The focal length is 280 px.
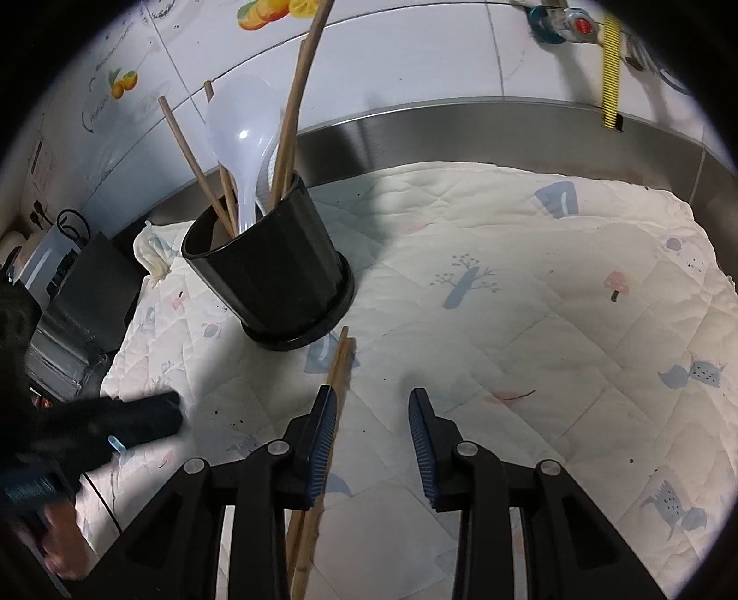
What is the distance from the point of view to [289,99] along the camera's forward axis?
149 millimetres

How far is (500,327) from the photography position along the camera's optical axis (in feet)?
0.611

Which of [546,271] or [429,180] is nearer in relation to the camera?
[546,271]

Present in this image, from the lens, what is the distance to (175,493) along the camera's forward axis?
0.170 ft

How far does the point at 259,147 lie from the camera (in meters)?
0.173

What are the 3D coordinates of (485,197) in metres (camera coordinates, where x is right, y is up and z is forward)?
(0.109, 0.115, 0.237)

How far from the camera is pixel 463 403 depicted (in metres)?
0.166

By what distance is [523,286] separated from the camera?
0.649ft

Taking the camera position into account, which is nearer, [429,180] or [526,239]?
[526,239]

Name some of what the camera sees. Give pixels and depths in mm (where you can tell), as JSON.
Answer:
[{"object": "quilted cloth", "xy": [531, 286], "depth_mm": 195}, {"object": "black utensil holder", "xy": [272, 273], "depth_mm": 173}, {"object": "tiled wall", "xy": [415, 51]}, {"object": "translucent white spoon", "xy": [242, 134], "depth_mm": 166}]

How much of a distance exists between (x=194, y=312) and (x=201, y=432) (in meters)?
0.161

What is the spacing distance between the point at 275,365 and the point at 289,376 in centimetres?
2.0

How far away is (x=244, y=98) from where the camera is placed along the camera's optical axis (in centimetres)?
15.5

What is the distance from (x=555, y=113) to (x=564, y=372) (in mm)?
238

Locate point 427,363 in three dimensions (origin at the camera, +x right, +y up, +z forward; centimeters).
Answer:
(3.9, -3.0, 18.9)

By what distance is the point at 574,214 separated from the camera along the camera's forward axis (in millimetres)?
209

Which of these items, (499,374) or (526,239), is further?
(526,239)
